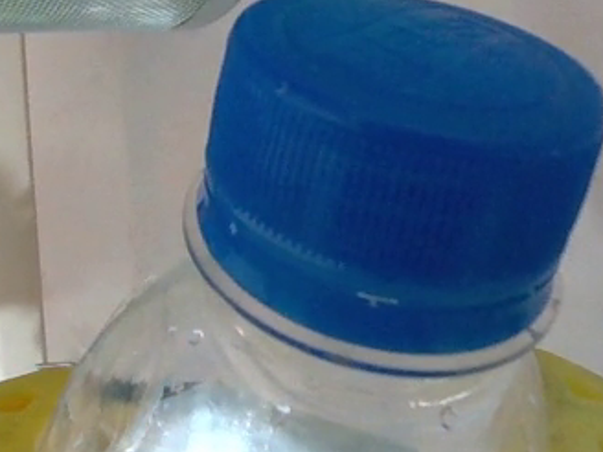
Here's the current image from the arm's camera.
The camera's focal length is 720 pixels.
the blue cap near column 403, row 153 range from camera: 7 cm.
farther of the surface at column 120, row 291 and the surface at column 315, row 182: The surface at column 120, row 291.
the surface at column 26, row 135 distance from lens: 66 cm.
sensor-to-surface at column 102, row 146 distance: 51 cm.
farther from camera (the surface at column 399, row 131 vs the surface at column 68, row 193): The surface at column 68, row 193.
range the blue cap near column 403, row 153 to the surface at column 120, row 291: 47 cm.
